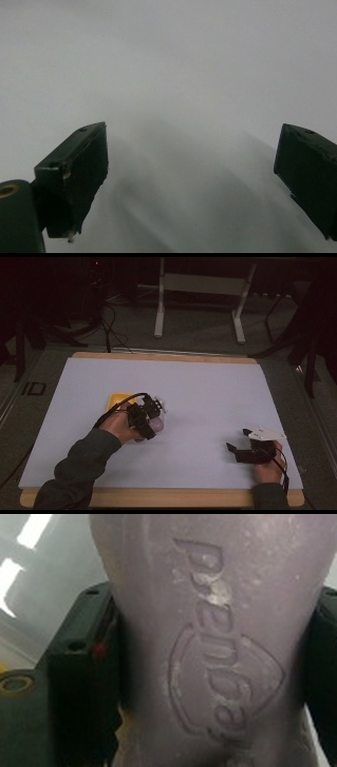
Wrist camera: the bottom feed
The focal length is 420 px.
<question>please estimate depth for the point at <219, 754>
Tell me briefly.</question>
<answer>The point at <219, 754> sits 3.1 in from the camera.</answer>
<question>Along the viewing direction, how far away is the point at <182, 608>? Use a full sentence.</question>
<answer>The range from the camera to the point at <182, 608> is 2.9 in.</answer>
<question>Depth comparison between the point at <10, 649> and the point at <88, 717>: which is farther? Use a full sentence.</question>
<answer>For the point at <10, 649> versus the point at <88, 717>, the deeper object is the point at <10, 649>.</answer>
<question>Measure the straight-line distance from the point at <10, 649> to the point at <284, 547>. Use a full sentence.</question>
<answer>The direct distance between the point at <10, 649> and the point at <284, 547> works out to 5.4 in.</answer>
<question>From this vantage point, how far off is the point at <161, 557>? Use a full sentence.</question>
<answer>From the lens, the point at <161, 557> is about 2.8 in away.</answer>
